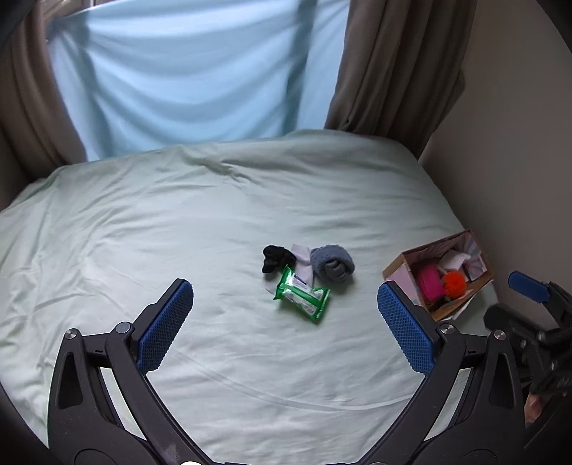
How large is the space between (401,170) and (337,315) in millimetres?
588

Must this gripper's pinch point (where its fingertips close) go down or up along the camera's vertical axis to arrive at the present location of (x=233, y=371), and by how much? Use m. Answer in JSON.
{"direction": "down", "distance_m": 0.238}

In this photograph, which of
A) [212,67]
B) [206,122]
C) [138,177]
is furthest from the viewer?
[206,122]

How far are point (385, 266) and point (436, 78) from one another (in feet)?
2.802

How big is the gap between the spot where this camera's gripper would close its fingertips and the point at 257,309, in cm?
31.6

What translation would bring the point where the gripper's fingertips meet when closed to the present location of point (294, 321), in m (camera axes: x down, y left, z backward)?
(0.157, -0.017, -0.275)

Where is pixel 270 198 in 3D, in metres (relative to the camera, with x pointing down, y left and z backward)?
(-0.070, 0.042, -0.580)

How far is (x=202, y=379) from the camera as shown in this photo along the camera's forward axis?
0.312 metres

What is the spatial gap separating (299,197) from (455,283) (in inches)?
18.75

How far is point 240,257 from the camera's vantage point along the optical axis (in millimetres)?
471

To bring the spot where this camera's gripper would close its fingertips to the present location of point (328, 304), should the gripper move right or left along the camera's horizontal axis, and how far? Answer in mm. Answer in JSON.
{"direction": "right", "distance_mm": 88}

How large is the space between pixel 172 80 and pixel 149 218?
0.565m

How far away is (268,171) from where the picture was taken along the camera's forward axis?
62.6cm

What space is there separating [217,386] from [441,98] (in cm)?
122.4

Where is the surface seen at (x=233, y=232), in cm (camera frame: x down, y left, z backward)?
(1.8, 12.5, -50.5)

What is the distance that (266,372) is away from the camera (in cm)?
33.9

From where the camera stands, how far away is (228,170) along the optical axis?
608 mm

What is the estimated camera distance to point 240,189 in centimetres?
58.6

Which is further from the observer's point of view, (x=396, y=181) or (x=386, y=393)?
(x=396, y=181)

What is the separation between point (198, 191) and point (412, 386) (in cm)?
72.3

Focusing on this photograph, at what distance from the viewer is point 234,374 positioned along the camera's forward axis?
328 millimetres

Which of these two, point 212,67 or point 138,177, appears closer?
point 138,177

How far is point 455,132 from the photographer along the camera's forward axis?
2.223 ft

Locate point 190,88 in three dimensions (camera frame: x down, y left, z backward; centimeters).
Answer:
(-53.6, 37.7, -68.3)

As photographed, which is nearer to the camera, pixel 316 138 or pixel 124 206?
pixel 124 206

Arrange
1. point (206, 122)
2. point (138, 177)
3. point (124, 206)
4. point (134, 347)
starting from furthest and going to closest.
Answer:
1. point (206, 122)
2. point (138, 177)
3. point (124, 206)
4. point (134, 347)

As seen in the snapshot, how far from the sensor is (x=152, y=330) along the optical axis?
0.221ft
